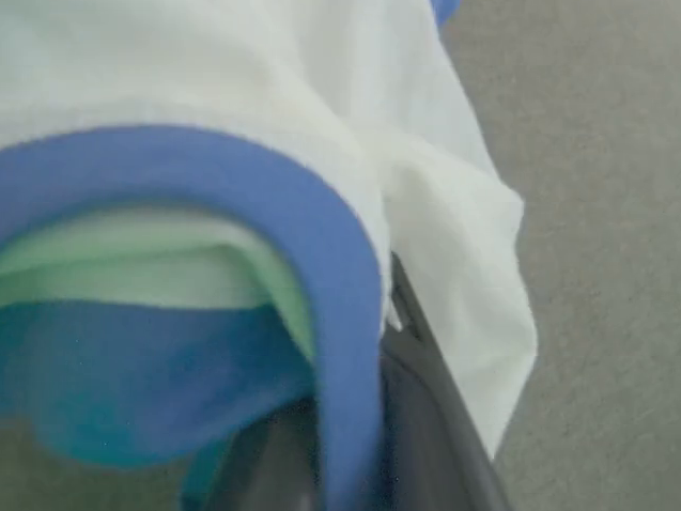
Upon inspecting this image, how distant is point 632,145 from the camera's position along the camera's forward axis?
221 mm

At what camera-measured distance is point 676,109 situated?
0.245m

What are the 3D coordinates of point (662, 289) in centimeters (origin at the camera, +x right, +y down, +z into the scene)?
(12.7, 1.3, 20.8)

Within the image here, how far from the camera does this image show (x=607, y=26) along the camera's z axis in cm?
23.7

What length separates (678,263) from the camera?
216 millimetres

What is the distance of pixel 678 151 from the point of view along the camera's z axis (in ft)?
0.781

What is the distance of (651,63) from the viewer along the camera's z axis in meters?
0.246

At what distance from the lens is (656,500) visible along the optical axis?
18.6 centimetres

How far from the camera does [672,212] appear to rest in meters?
0.222

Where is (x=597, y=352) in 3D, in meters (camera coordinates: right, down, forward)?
(0.089, 0.033, 0.185)

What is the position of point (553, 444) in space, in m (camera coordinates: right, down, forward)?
(0.067, 0.059, 0.168)

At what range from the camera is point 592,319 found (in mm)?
187
